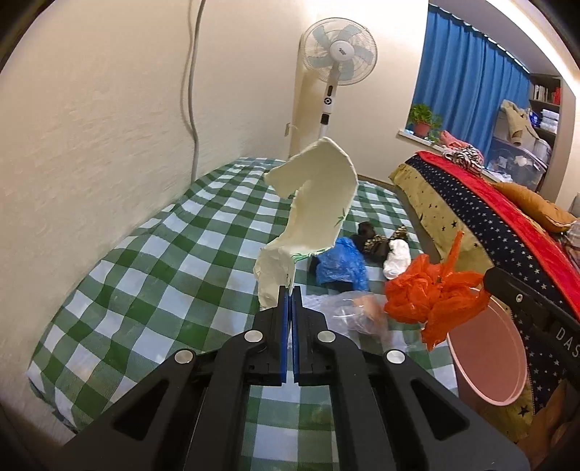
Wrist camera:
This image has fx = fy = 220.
I want to know how far the cream plastic bag seen at column 311, row 203 is from the camera.
=> 12.9 centimeters
which one closer to camera, pixel column 187, row 271 or pixel column 319, row 380?
=> pixel column 319, row 380
What distance is the green checked table seen at column 152, row 260 from the camera at?
=> 23.0 centimeters
Range to pixel column 407, row 76?
=> 110.9 centimeters
If I'm looking through this camera, how far away is pixel column 250, row 227?
=> 34.2 centimeters
how far between the cream plastic bag seen at column 311, row 203 and pixel column 170, row 292
=> 18.3 centimeters
distance camera pixel column 156, row 237
=> 25.5 centimeters
What's the camera depth reading for pixel column 170, row 292?
=> 21.3 centimeters
